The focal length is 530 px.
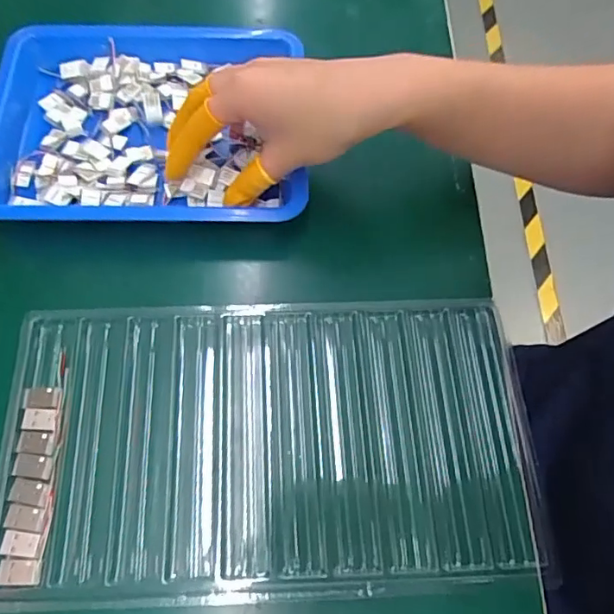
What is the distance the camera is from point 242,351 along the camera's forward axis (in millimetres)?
319

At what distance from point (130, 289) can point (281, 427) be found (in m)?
0.143

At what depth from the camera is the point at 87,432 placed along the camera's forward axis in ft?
0.956

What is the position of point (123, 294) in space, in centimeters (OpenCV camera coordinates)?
(-12.4, -0.8, 35.7)

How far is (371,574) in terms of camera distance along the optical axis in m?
0.267

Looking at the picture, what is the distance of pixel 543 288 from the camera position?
4.059ft

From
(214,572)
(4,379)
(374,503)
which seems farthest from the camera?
(4,379)

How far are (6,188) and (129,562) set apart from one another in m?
0.265

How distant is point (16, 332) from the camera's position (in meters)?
0.334

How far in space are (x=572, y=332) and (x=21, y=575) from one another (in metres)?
1.186

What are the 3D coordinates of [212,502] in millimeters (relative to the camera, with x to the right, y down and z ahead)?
(-51, 106, 282)

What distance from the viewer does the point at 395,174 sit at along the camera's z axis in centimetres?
38.9

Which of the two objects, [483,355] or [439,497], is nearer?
[439,497]

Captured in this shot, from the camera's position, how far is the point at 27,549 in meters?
0.259

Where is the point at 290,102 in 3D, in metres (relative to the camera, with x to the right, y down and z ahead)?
(-0.009, -0.114, 0.304)

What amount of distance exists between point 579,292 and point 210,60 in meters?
1.038

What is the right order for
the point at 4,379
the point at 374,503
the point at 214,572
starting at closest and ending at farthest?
1. the point at 214,572
2. the point at 374,503
3. the point at 4,379

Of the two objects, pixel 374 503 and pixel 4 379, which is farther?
pixel 4 379

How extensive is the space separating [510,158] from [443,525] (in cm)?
22.8

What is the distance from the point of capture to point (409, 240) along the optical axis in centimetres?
39.1

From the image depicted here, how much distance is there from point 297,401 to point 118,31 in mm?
305

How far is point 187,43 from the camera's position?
410 millimetres

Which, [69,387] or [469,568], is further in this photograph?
[69,387]
